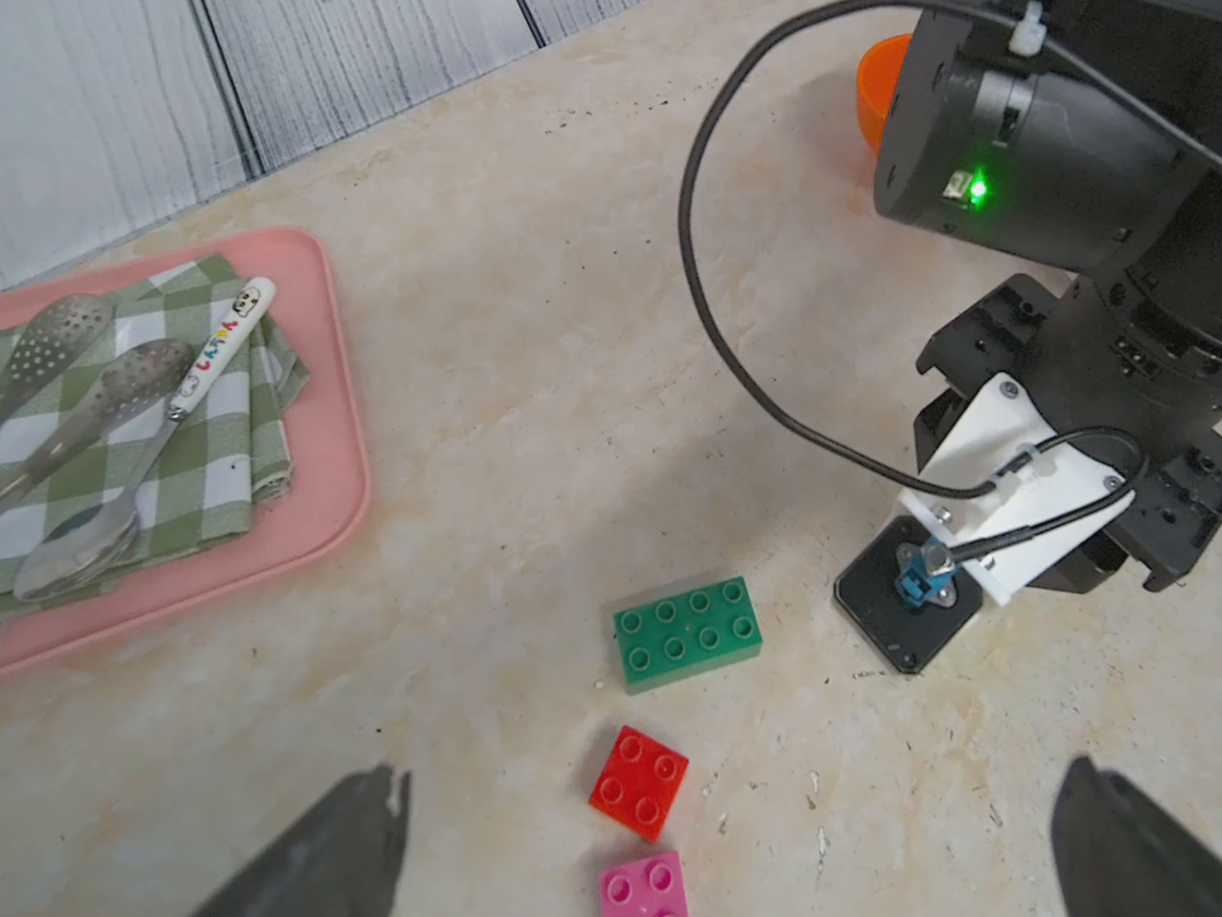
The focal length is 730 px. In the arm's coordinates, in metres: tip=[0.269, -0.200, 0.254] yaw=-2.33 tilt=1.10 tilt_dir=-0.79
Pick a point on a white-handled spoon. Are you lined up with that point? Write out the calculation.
White-handled spoon: pixel (99, 534)
Where the gripper would land if it went straight down: (677, 896)
Offset right in the picture ~ -0.264 m
Offset up in the picture ~ 0.127 m
Picture right, in the arm's axes = (cos(yaw), sin(yaw)) = (cos(-2.33), sin(-2.33)) = (-0.688, -0.725)
Picture up, in the arm's axes = (-sin(yaw), cos(yaw)) = (0.725, -0.688)
Move = offset right * picture right + offset up * picture up = -0.264 * (-0.688, -0.725) + 0.127 * (0.725, -0.688) = (0.274, 0.104) m
Goal = tip + move = (0.269, -0.200) + (0.274, 0.104) = (0.543, -0.096) m
Distance to move = sqrt(0.274**2 + 0.104**2) = 0.293 m
Lined up (within 0.02 m)? 0.293 >= 0.02, so no
